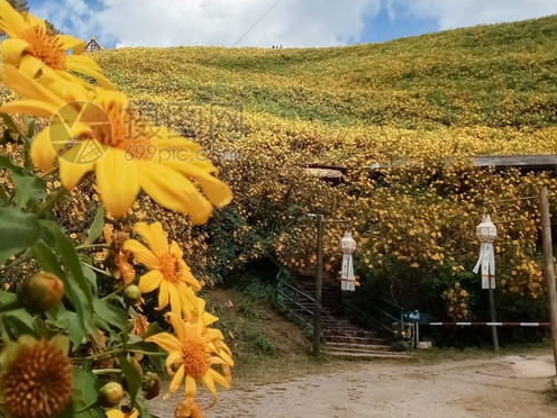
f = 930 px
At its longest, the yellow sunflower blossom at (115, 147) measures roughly 118 millimetres.
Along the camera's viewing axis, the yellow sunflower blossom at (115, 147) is 432 millimetres out.
